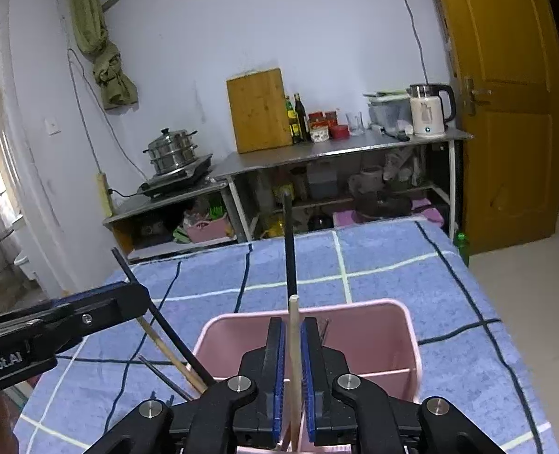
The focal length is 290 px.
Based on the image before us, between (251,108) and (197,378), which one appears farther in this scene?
(251,108)

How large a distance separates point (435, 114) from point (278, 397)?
1.26 meters

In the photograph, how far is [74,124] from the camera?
1.16m

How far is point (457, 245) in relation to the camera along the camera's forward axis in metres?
1.24

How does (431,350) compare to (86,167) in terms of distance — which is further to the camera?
(86,167)

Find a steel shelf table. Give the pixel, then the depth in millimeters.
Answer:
(338, 152), 1154 millimeters

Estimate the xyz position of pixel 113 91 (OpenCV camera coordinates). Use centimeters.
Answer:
(-100.0, -84.1, 138.1)

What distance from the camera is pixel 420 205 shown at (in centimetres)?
132.7

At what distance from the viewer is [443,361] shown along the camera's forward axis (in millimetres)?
250

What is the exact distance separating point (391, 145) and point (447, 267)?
2.813 feet

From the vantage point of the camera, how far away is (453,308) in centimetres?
30.7

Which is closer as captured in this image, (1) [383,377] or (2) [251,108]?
(1) [383,377]

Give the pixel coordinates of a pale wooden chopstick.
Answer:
[293, 352]

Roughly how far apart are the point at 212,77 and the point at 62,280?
4.526 feet

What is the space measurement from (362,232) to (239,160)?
100.6cm

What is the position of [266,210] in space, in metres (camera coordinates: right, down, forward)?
(-0.070, -0.093, 1.601)

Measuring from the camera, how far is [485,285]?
3.781 feet

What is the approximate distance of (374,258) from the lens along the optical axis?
45.7 centimetres

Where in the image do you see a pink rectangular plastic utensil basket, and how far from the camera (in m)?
(366,333), 0.193 m

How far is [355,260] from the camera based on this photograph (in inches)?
18.38
